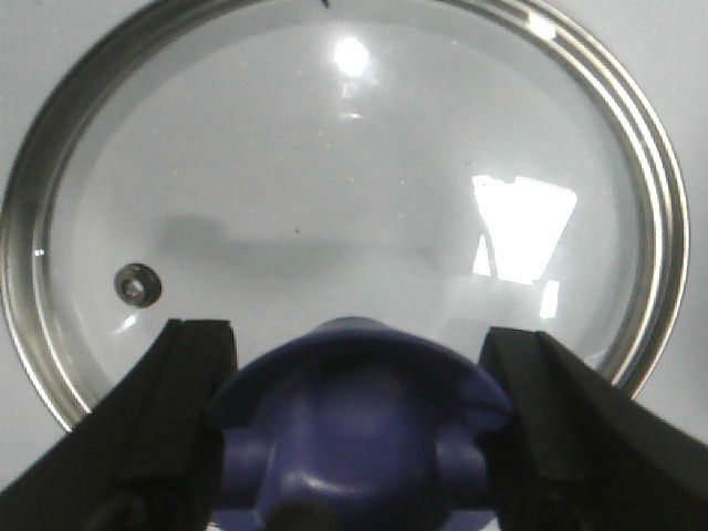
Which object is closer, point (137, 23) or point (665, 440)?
point (665, 440)

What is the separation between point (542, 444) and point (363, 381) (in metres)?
0.03

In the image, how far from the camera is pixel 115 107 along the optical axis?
0.13 m

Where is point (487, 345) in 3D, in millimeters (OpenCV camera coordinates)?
(26, 21, 109)

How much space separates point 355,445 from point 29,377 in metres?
0.11

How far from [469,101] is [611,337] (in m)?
0.09

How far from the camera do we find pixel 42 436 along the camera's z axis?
0.562 ft

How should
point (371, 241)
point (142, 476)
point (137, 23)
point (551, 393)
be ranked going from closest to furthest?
point (142, 476) → point (551, 393) → point (137, 23) → point (371, 241)

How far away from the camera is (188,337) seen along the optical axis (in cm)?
10.0

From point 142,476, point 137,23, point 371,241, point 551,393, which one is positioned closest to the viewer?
point 142,476

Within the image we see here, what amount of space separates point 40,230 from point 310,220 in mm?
70

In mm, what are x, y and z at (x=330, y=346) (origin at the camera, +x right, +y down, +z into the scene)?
(-4, 17, 89)

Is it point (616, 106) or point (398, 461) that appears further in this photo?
point (616, 106)

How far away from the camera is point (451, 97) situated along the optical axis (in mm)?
135

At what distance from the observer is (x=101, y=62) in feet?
0.41

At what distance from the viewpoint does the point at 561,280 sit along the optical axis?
157mm

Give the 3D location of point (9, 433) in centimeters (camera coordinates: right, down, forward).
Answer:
(-10.8, 6.0, 17.1)

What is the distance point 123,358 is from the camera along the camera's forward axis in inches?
6.29

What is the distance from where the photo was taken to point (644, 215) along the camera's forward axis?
14.9cm

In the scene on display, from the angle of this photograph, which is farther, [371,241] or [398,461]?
[371,241]

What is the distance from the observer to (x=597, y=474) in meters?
0.08

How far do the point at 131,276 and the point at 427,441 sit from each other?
0.319ft

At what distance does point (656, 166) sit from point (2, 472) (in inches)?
8.59
